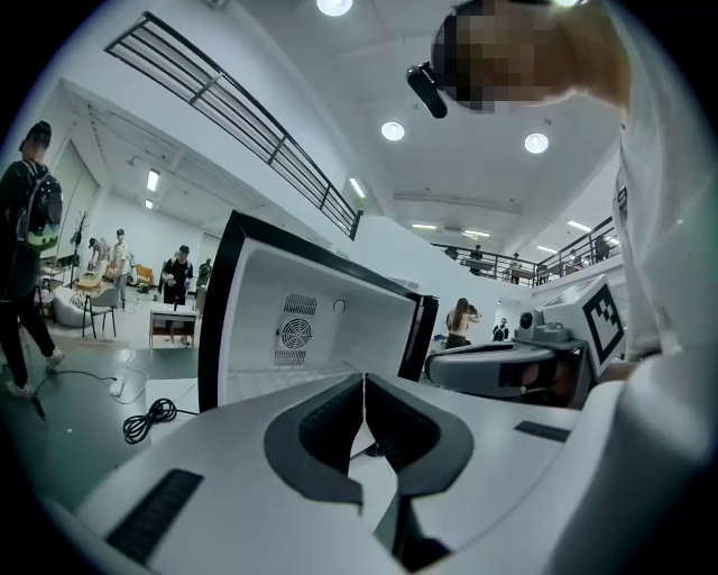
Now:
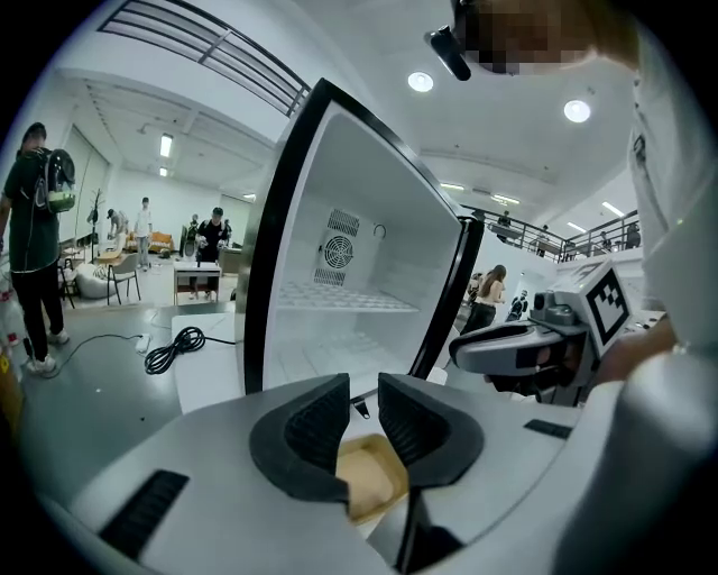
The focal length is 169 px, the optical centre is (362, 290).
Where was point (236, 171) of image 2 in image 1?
[218, 212]
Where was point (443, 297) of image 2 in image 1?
[402, 369]
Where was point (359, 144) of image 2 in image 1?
[287, 265]
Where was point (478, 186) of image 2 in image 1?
[449, 224]
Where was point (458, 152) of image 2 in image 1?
[428, 194]
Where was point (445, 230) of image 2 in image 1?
[399, 310]
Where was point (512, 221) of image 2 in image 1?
[483, 254]
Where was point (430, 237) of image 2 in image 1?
[386, 313]
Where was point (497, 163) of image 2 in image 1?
[465, 201]
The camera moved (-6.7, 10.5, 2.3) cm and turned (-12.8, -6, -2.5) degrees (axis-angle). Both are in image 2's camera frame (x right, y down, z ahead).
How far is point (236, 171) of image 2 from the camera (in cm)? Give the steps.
Match in image 1: (218, 212)
Lens distortion: too large to triangulate
Estimated depth ≈ 274.1 cm
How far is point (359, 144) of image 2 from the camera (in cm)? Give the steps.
Match in image 1: (287, 265)
Lens distortion: too large to triangulate
Estimated depth ≈ 17.6 cm
